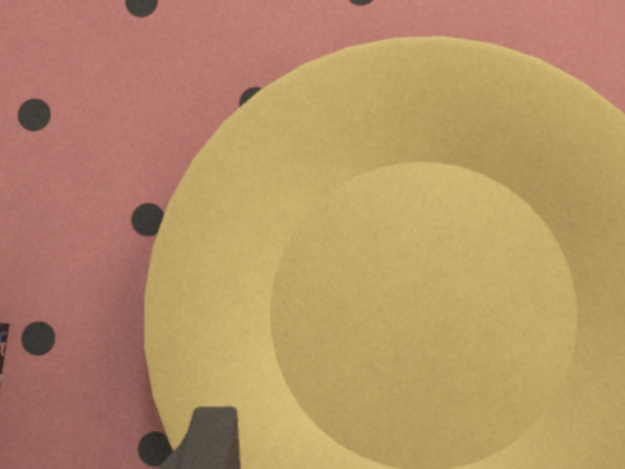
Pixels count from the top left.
Going straight from the plate @ [434, 272] to point [248, 279] covers 6.7 cm.
Seen from the camera, the plate @ [434, 272] lies at a depth of 23.3 cm.
Point [306, 345] is at a depth of 23.2 cm.
